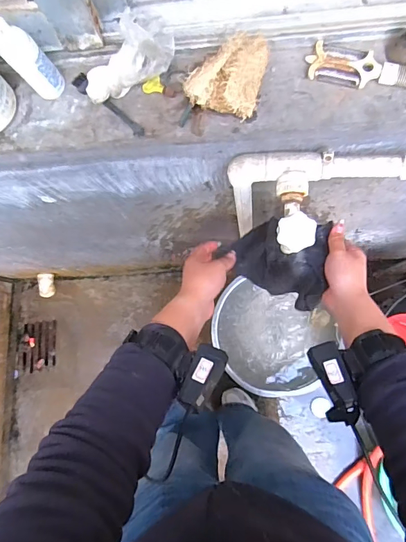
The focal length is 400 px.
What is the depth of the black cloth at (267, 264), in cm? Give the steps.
Edges: (214, 256), (327, 256)
Real size ≈ 17.6 cm
Size in pixels = 327 − 214 = 113 px
Depth = focal length × real size ÷ size in pixels = 400 × 17.6 ÷ 113 = 62.3 cm
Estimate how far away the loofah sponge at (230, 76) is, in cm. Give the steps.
Edges: (240, 33), (220, 113)
Real size ≈ 9.3 cm
Size in pixels = √((240 − 220)² + (113 − 33)²) = 82 px
Depth = focal length × real size ÷ size in pixels = 400 × 9.3 ÷ 82 = 45.4 cm
